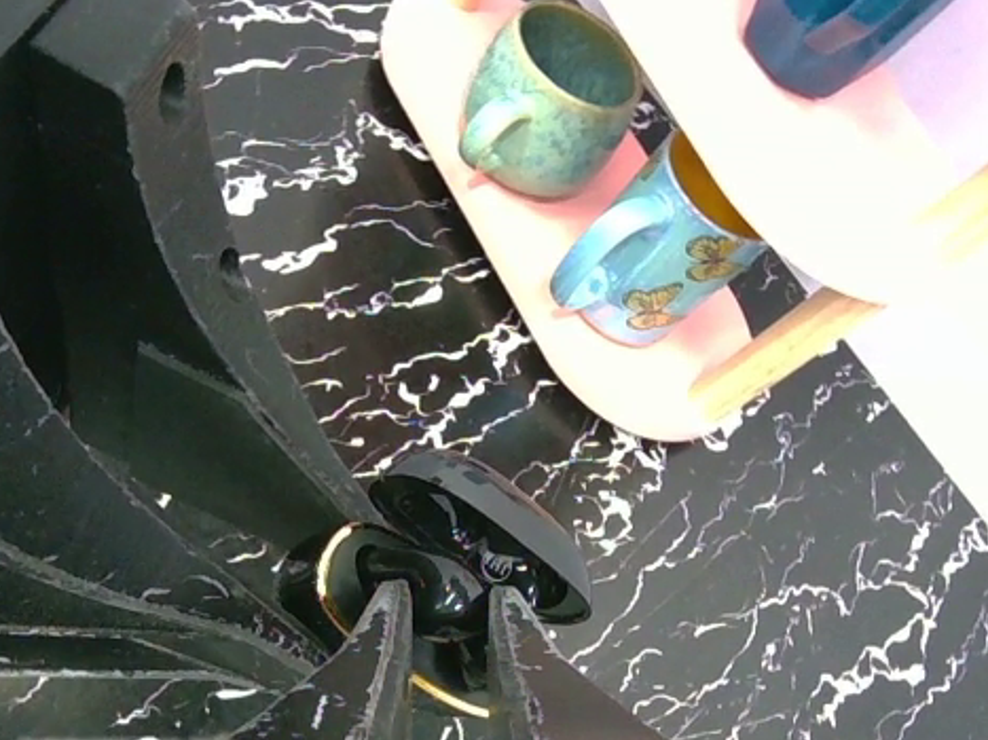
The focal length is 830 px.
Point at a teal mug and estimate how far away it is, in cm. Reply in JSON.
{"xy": [557, 121], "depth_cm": 49.2}
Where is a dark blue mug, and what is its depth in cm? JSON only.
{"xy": [819, 32], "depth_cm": 37.8}
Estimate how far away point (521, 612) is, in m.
0.125
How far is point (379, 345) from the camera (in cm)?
50.2
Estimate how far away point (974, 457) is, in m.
0.670
